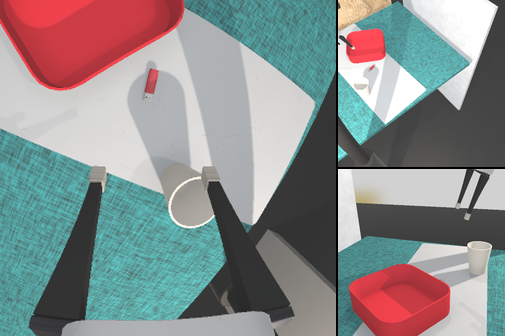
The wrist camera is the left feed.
Figure out whether the bin lies left or right of the hand.
a: left
b: right
a
How far does the TCP still need to travel forward to reach the level of the cup?
a: 16.6 centimetres
b: 10.9 centimetres
c: 38.1 centimetres
d: 25.1 centimetres
a
Robot, how far are your fingertips from the USB stick?
a: 22.2 centimetres
b: 47.0 centimetres
c: 99.4 centimetres
d: 10.5 centimetres
a
lateral/vertical alignment correction for the cup
a: 6.8 centimetres to the right and 17.3 centimetres down
b: 6.8 centimetres to the left and 17.3 centimetres down
c: 6.8 centimetres to the left and 17.3 centimetres up
d: 6.8 centimetres to the right and 17.3 centimetres up
a
Self-check: in my camera frame, up or down to aim at the bin?
a: down
b: up
b
